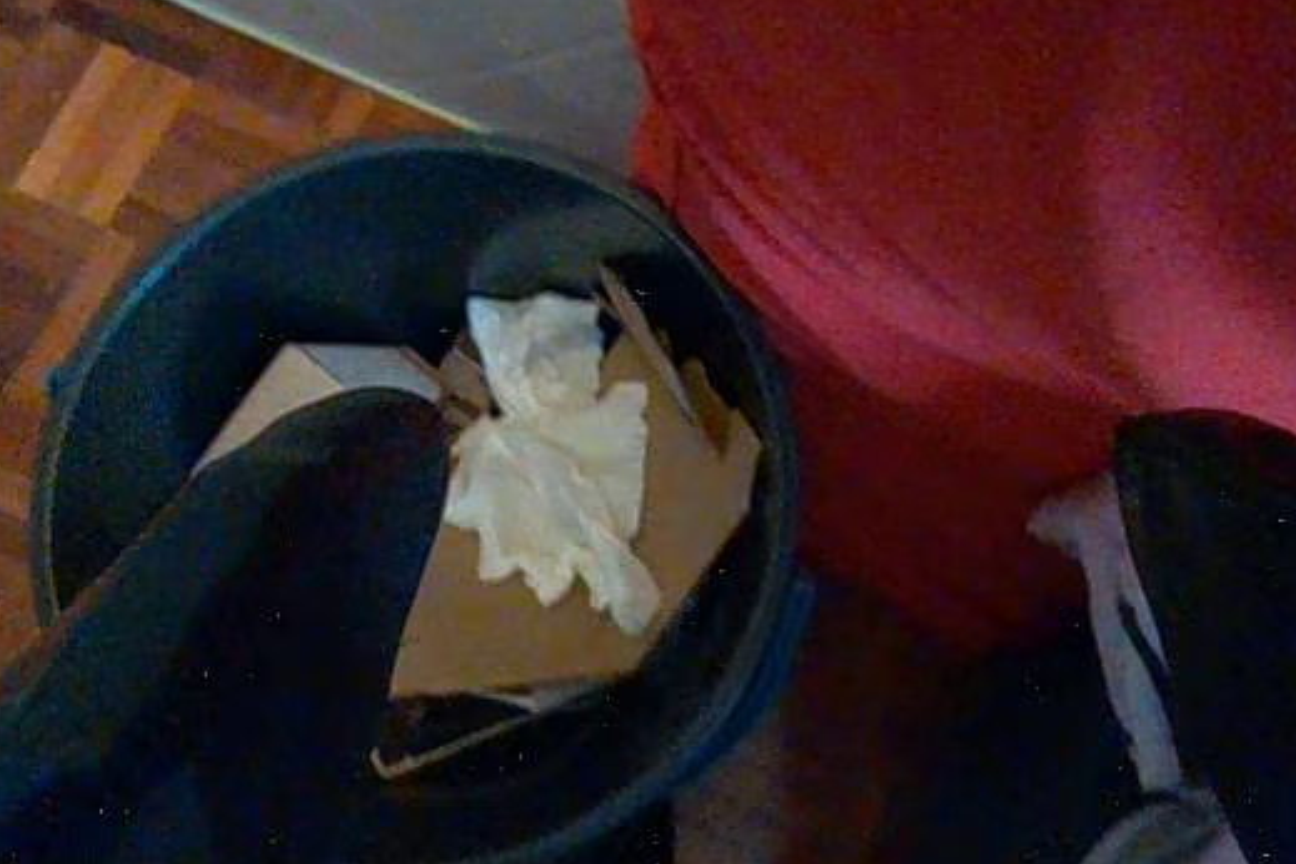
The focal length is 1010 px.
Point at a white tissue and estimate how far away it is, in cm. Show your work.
Location: (548, 480)
Edges: (541, 295), (553, 602)
Size in pixels = sqrt((553 - 541)^2 + (602 - 295)^2) = 307 px
Real size ≈ 16.1 cm
Distance = focal length * real size / size in pixels = 1010 * 16.1 / 307 = 53.0 cm
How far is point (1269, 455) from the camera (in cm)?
8.2
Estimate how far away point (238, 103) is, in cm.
71.3
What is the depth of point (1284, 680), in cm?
7.7
